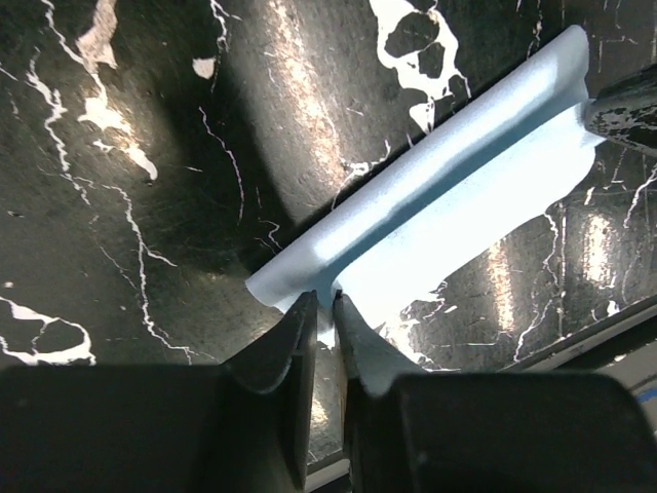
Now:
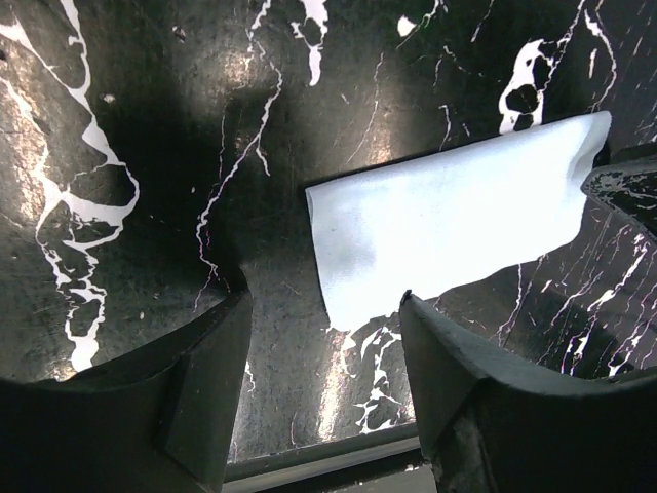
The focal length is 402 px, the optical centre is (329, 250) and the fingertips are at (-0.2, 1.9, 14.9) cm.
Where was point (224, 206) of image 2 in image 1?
[158, 306]
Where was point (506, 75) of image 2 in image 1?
[367, 26]
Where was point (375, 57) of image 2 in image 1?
[195, 115]
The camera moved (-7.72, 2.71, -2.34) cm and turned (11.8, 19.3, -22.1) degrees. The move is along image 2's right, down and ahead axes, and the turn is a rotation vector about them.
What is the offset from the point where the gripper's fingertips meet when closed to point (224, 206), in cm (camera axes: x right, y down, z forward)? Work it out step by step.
Match in image 1: (158, 306)
Lens distortion: small
Corrected for the turn = (158, 306) rotated by (-11.8, -19.3, 22.1) degrees = (-77, 296)
Parallax in x = -77 − 224 = -301 px
Pixels from centre = -77 − 329 = -406 px
Depth = (focal length × move right − pixels from centre × move ahead) / parallax = (402 × (-7.72) − (-406) × (-2.34)) / (-301) = (-3103.44 − 950.04) / (-301) = -4053.48 / (-301) = 13.5 cm
Right of the camera = (x − centre x) × depth / focal length = (224 − 329) × 13.5 / 402 = -3.5 cm
Down from the camera = (y − centre y) × depth / focal length = (206 − 250) × 13.5 / 402 = -1.5 cm
From the fingertips = (right, down, depth) − fingertips = (-3.5, -1.5, 13.5) − (-0.2, 1.9, 14.9) = (-3.3, -3.4, -1.4) cm
Between the fingers? no
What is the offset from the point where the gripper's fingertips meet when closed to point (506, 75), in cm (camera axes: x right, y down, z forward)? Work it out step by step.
Match in image 1: (367, 26)
Lens distortion: small
Corrected for the turn = (367, 26) rotated by (-11.8, -19.3, 22.1) degrees = (296, 127)
Parallax in x = 296 − 506 = -210 px
Pixels from centre = 296 − 329 = -33 px
Depth = (focal length × move right − pixels from centre × move ahead) / parallax = (402 × (-7.72) − (-33) × (-2.34)) / (-210) = (-3103.44 − 77.22) / (-210) = -3180.66 / (-210) = 15.1 cm
Right of the camera = (x − centre x) × depth / focal length = (506 − 329) × 15.1 / 402 = 6.6 cm
Down from the camera = (y − centre y) × depth / focal length = (75 − 250) × 15.1 / 402 = -6.6 cm
From the fingertips = (right, down, depth) − fingertips = (6.6, -6.6, 15.1) − (-0.2, 1.9, 14.9) = (6.8, -8.5, 0.2) cm
Between the fingers? no
